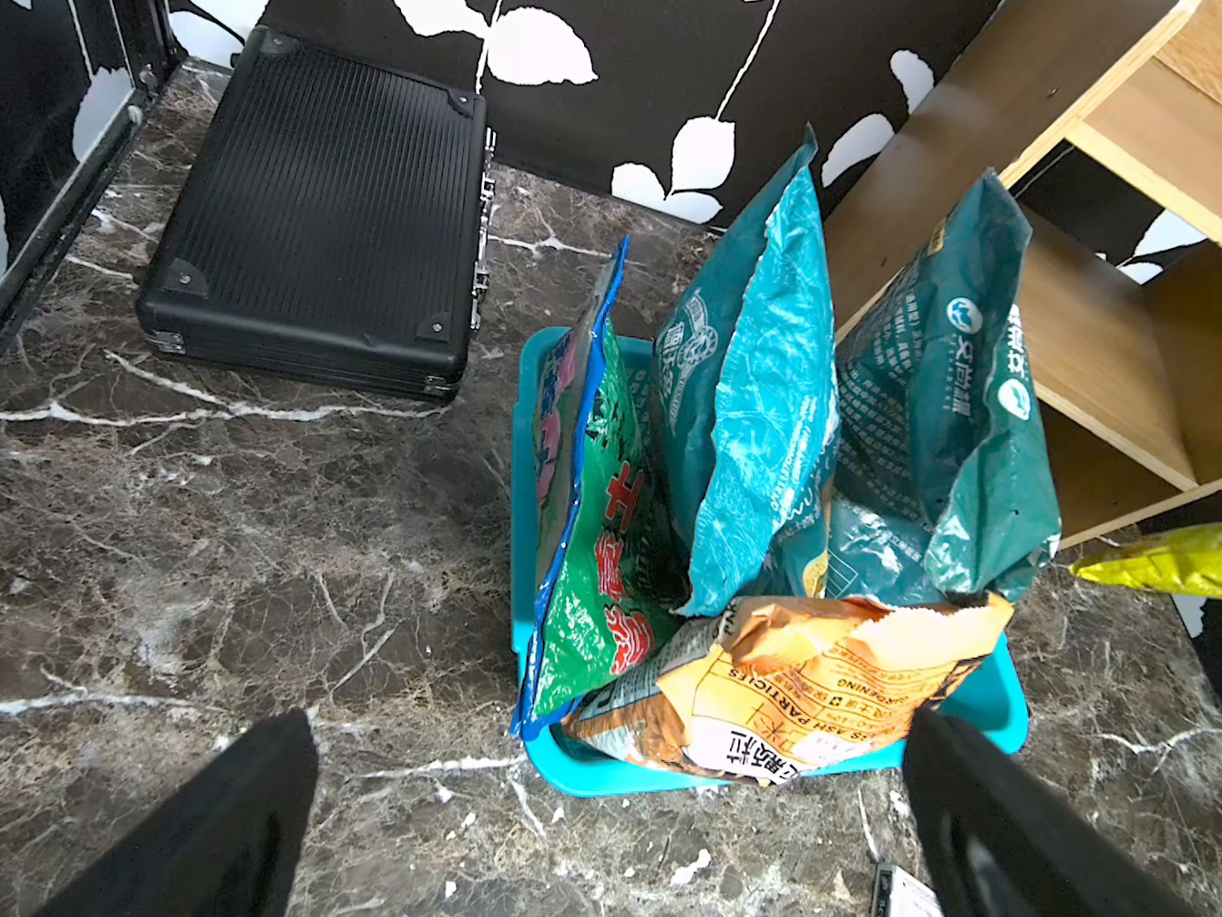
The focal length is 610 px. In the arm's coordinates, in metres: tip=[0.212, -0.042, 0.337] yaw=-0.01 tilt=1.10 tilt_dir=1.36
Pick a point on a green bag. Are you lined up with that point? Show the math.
Green bag: pixel (953, 353)
Going straight down, the gripper lands at: (406, 815)
Gap right in the image ≈ 0.204 m
Gap up in the image ≈ 0.173 m
Image right, in the arm's axes = (cos(yaw), sin(yaw)) = (cos(-0.01), sin(-0.01)) = (1.000, -0.010)
Image up, in the arm's axes = (-sin(yaw), cos(yaw)) = (0.010, 1.000)
Move = gap right × image right + gap up × image up = 0.204 × (1.000, -0.010) + 0.173 × (0.010, 1.000) = (0.206, 0.171) m
Target = tip + move = (0.212, -0.042) + (0.206, 0.171) = (0.418, 0.129) m
Length of the move = √(0.206² + 0.171²) = 0.268 m
Lined up (within 0.02 m)? 0.268 ≥ 0.02, so no
